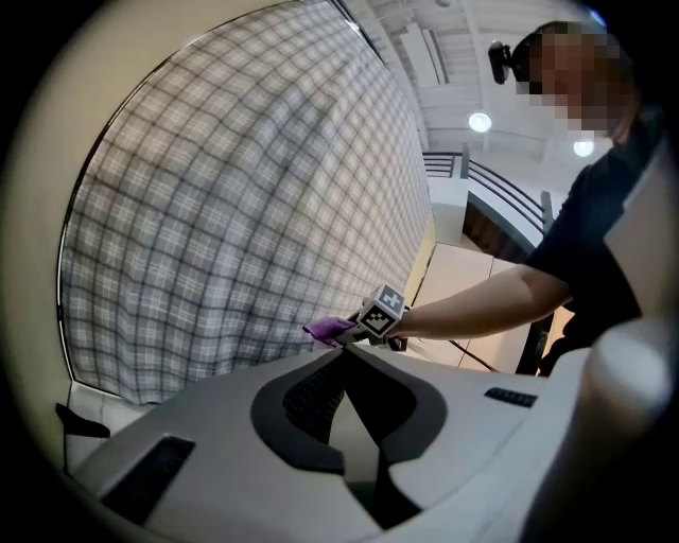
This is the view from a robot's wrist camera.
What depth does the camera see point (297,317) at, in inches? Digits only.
21.6
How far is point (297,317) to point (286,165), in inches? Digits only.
19.2
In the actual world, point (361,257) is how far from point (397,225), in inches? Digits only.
16.9
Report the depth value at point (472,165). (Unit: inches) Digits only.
91.6
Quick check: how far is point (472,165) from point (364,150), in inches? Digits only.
136.4
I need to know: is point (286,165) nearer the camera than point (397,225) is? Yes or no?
Yes
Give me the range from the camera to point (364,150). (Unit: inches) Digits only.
22.1
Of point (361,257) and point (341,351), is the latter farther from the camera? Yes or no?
No
